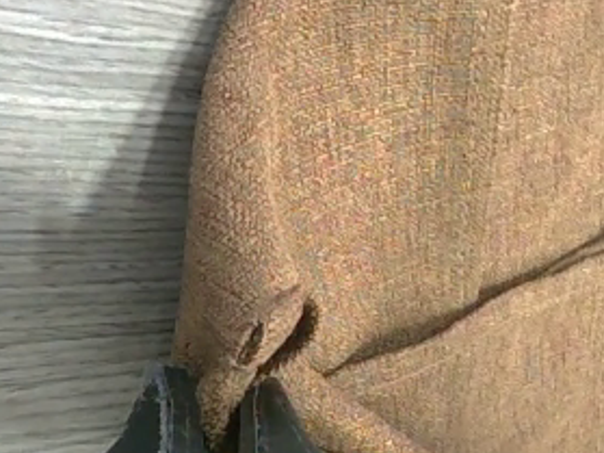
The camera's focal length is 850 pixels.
Find which of the spot at pixel (87, 66) and the spot at pixel (572, 341) lies farther from the camera.
Answer:
spot at pixel (572, 341)
Tell me how far into the scene the spot at pixel (29, 144) sits, measured from the camera. Measure in m. Digits only.
Answer:
0.139
Which has the lower depth value, the spot at pixel (499, 202) or the spot at pixel (338, 7)?
Answer:
spot at pixel (338, 7)
Give me the range from the camera to the spot at pixel (120, 22). Measure in m. Digits only.
Answer:
0.145
Estimate the camera's range to the spot at pixel (589, 285). Measure in m. Digits only.
Answer:
0.250
